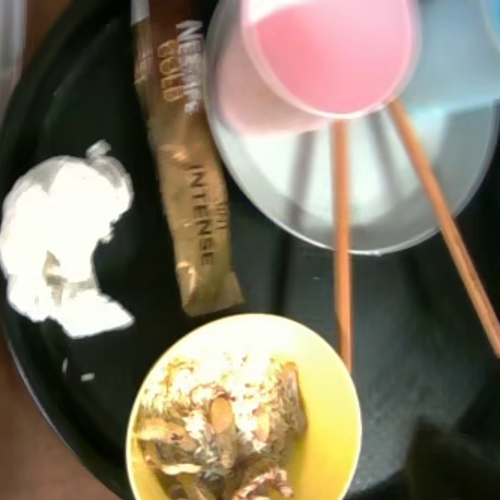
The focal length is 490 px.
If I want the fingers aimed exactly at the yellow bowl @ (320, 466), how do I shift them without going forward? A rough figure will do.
right: 8 cm / down: 13 cm

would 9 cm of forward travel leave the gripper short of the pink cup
yep

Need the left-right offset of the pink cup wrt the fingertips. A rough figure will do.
right: 6 cm

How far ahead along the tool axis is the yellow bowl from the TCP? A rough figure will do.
around 12 cm

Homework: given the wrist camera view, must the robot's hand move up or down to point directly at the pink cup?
up

